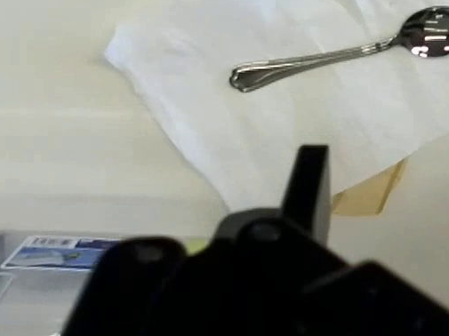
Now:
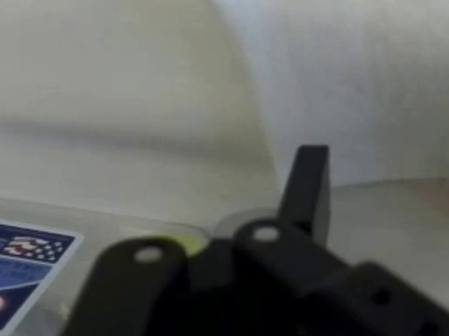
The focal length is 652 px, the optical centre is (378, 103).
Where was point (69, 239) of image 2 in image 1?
hidden
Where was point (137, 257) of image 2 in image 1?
on the gripper
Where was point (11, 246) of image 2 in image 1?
hidden
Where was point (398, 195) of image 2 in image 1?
hidden
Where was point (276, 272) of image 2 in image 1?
on the gripper
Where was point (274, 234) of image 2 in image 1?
on the gripper
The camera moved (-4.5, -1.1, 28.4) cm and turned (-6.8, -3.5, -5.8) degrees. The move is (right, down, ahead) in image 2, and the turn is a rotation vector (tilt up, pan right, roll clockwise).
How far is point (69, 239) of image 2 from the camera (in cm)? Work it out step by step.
Same point in image 1: hidden, so can't triangulate
Depth ≈ 19.8 cm
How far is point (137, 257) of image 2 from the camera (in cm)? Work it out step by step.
Same point in image 1: it moves with the camera, so can't triangulate
Depth ≈ 10.5 cm
